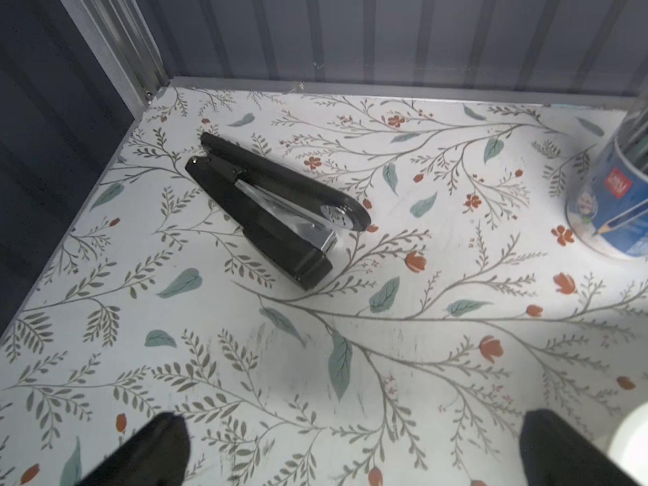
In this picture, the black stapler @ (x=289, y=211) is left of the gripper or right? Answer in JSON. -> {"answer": "left"}
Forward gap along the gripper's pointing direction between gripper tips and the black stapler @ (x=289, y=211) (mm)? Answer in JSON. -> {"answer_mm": 180}
